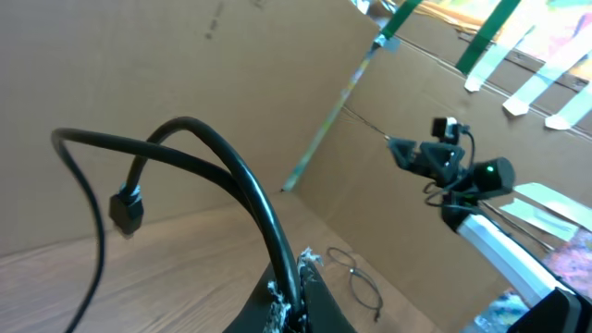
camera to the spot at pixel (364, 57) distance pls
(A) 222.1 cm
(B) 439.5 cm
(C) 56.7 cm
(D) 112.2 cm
(D) 112.2 cm
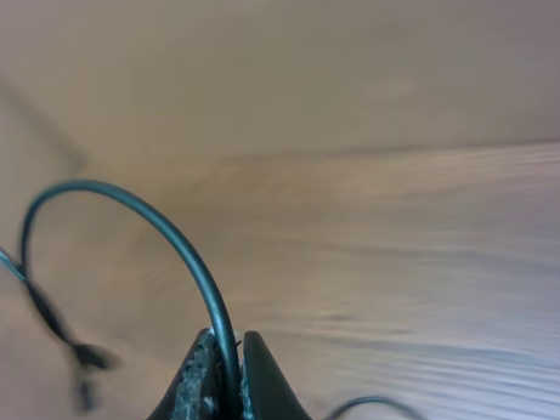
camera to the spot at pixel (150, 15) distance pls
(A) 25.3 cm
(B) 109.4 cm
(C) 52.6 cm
(C) 52.6 cm
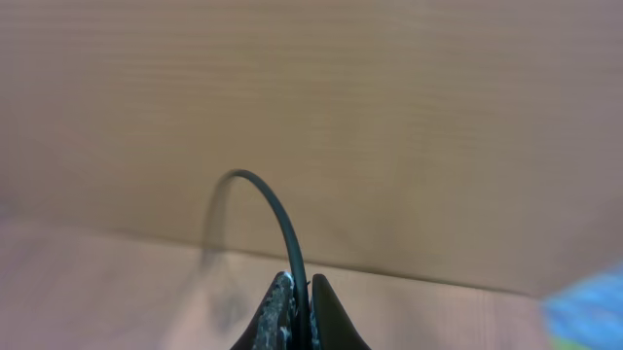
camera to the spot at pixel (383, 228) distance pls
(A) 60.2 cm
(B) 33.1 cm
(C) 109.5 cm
(B) 33.1 cm
